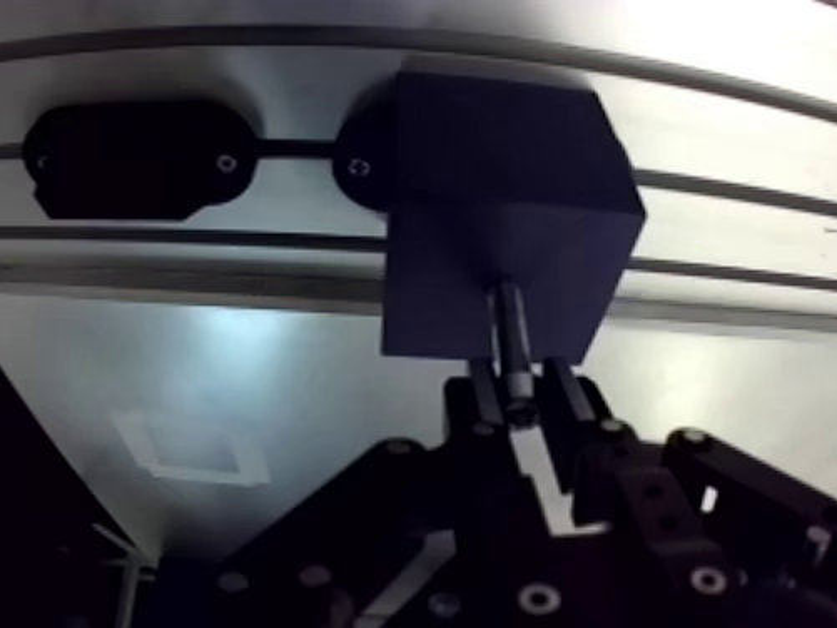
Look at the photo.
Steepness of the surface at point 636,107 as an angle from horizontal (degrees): 0
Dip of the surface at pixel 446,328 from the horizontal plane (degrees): 2
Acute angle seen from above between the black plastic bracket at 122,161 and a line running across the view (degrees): 6
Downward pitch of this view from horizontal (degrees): 43
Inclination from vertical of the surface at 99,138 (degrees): 56
